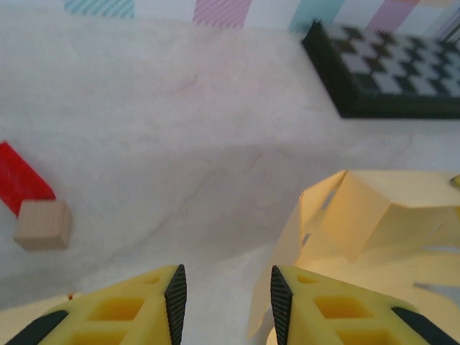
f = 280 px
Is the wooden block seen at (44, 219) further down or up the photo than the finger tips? up
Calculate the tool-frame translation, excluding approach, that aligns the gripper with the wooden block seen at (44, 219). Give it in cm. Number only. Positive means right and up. [-14, -5]
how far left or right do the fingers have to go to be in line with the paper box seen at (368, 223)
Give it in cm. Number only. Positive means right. 8
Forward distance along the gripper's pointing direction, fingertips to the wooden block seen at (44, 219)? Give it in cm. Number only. 10
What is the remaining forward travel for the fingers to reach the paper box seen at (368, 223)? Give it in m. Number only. 0.07
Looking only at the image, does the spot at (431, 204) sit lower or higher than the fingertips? higher
